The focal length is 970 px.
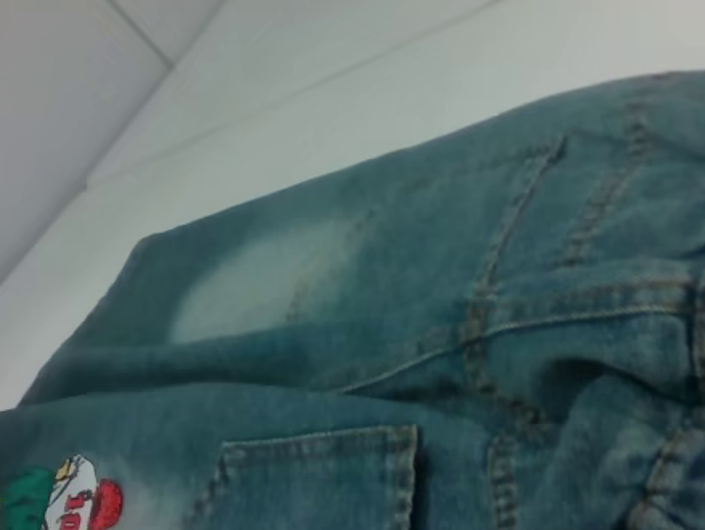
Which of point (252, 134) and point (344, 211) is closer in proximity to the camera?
point (344, 211)

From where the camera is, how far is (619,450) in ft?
0.87

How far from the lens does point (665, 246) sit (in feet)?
1.02

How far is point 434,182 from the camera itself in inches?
18.42

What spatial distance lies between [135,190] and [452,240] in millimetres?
510

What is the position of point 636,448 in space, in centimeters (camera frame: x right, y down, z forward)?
(7.5, 4.9, 26.1)

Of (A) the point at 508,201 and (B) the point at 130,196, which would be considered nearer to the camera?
(A) the point at 508,201

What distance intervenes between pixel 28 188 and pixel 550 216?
753mm

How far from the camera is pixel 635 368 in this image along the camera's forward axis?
0.906ft

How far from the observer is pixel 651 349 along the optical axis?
27.6 centimetres

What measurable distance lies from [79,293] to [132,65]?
0.42m

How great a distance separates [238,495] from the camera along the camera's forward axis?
1.238ft

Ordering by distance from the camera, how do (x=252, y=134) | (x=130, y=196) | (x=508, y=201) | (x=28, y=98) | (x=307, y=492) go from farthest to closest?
(x=28, y=98), (x=130, y=196), (x=252, y=134), (x=508, y=201), (x=307, y=492)

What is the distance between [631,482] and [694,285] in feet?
0.20

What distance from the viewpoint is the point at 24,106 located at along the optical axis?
1005 millimetres

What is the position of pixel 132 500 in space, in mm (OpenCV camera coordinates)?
(-99, 106, 433)

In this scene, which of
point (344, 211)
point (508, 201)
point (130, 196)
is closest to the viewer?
point (508, 201)

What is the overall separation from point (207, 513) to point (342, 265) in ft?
0.49

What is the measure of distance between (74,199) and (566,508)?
0.83 meters

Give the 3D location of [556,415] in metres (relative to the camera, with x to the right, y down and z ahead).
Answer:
(0.060, 0.044, 0.288)

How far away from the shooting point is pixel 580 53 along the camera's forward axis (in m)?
0.47

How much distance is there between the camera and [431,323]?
350 mm

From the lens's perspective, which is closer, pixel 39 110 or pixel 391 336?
pixel 391 336
